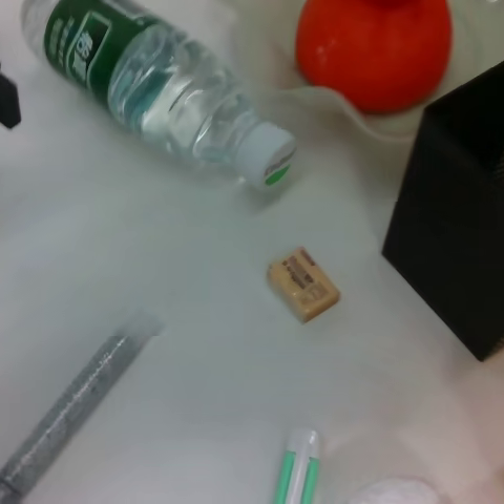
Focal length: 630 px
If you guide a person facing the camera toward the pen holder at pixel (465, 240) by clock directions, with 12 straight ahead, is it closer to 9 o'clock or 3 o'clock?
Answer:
9 o'clock
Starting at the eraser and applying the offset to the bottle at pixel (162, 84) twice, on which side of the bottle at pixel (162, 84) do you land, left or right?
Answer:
left
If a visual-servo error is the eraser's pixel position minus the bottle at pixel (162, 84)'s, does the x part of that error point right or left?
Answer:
right
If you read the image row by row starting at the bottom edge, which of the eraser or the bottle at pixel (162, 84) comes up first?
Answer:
the eraser
